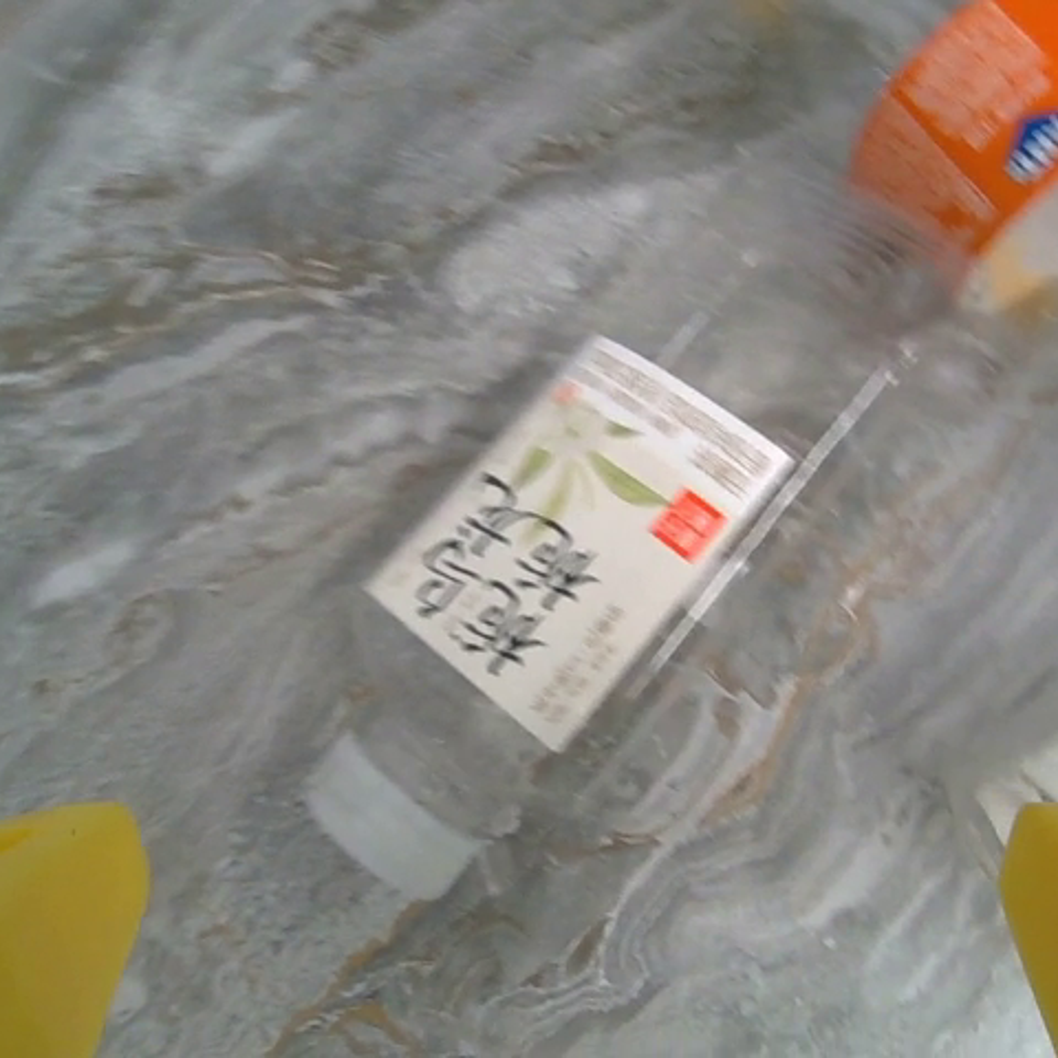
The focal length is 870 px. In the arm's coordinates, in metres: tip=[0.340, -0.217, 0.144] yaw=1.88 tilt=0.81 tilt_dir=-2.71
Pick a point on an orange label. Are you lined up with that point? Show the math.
Orange label: at (1023, 87)
Spot straight below the gripper: (633, 855)
Error right in the picture ≈ 0.095 m
Error up in the picture ≈ 0.162 m
Picture right, in the arm's axes = (cos(yaw), sin(yaw)) = (cos(1.88), sin(1.88)) = (-0.304, 0.953)
Picture up, in the arm's axes = (-sin(yaw), cos(yaw)) = (-0.953, -0.304)
Move = error right * picture right + error up * picture up = 0.095 * (-0.304, 0.953) + 0.162 * (-0.953, -0.304) = (-0.183, 0.041) m
Target = tip + move = (0.340, -0.217) + (-0.183, 0.041) = (0.157, -0.176) m
Length of the move = sqrt((-0.183)^2 + 0.041^2) = 0.188 m
Lined up (within 0.02 m)? 0.188 >= 0.02, so no
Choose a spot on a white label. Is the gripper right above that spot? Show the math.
White label: at (583, 530)
Spot straight below the gripper: (633, 855)
Error right in the picture ≈ -0.007 m
Error up in the picture ≈ 0.065 m
Picture right, in the arm's axes = (cos(yaw), sin(yaw)) = (cos(1.88), sin(1.88)) = (-0.304, 0.953)
Picture up, in the arm's axes = (-sin(yaw), cos(yaw)) = (-0.953, -0.304)
Move = error right * picture right + error up * picture up = -0.007 * (-0.304, 0.953) + 0.065 * (-0.953, -0.304) = (-0.060, -0.026) m
Target = tip + move = (0.340, -0.217) + (-0.060, -0.026) = (0.280, -0.243) m
Length of the move = sqrt((-0.060)^2 + (-0.026)^2) = 0.065 m
Lined up (within 0.02 m)? 0.065 >= 0.02, so no
